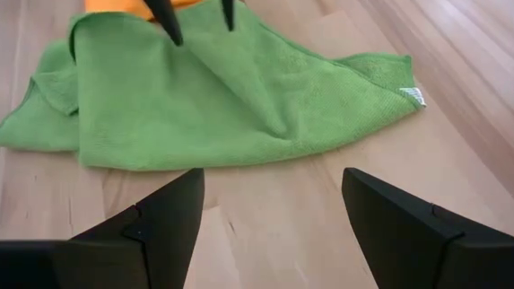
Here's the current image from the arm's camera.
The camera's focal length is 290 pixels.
Is the left half of the image free of the white tag @ column 414, row 96?
Answer: Yes.
Suppose a hand presses on the camera-view right side of the white tag @ column 414, row 96 and shoves it sideways; will the white tag @ column 414, row 96 go toward the gripper or away from the gripper?
Answer: Toward the gripper.
